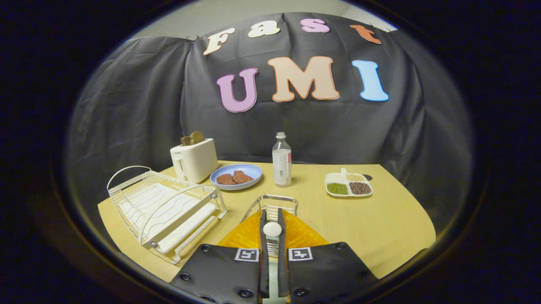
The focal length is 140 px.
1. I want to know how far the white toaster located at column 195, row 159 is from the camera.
That's 466 millimeters.
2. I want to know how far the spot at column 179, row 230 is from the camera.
That's 206 millimeters.
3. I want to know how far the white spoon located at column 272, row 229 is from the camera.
That's 95 millimeters.
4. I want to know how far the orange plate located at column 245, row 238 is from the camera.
That's 83 millimeters.
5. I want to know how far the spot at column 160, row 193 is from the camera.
That's 350 millimeters.
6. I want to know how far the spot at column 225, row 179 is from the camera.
That's 491 millimeters.
